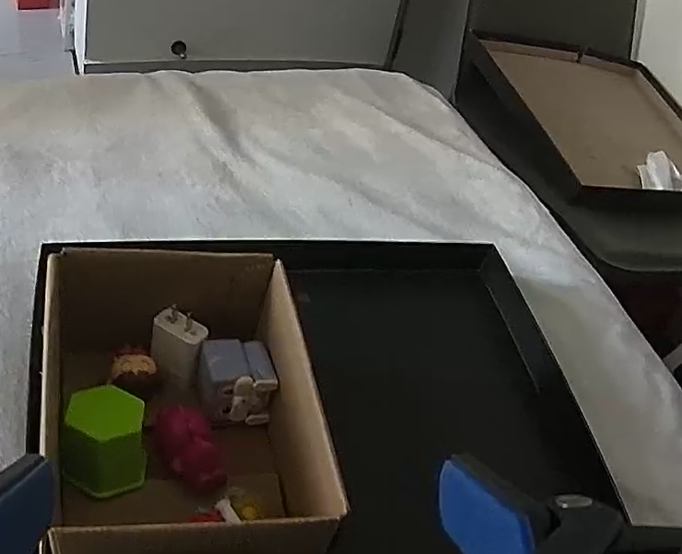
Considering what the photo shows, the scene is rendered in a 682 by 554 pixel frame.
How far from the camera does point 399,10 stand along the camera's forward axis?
1.894 m

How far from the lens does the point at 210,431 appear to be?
402 mm

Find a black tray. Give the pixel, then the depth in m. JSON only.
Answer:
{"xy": [424, 351], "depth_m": 0.547}

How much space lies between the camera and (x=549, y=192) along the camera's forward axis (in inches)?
33.22

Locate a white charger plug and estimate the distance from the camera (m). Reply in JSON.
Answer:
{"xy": [177, 341], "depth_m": 0.431}

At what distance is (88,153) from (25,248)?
17.4cm

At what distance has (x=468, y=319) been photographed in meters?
0.589

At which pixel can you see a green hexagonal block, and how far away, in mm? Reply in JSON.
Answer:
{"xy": [103, 438], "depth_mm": 350}

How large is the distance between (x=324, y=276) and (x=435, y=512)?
0.755ft

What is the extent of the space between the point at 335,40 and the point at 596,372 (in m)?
1.542

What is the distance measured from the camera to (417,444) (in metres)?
0.475

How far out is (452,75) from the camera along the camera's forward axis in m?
1.744

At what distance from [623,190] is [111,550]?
74.0cm

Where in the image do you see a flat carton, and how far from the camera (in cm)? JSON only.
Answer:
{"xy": [581, 121], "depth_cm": 95.6}

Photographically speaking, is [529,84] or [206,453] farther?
[529,84]

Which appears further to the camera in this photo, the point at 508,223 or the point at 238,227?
the point at 508,223

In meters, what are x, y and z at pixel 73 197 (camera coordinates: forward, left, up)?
(0.614, 0.253, 0.078)

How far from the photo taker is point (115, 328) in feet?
1.456

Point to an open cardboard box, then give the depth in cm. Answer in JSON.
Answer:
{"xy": [183, 544], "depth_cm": 29.9}

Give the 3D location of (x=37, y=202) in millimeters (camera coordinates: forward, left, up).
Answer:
(597, 284, 72)

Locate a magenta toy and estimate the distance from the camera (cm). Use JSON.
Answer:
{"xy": [186, 443], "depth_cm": 39.1}

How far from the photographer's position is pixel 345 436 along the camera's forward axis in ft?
1.529

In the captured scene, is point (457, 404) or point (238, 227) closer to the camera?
point (457, 404)
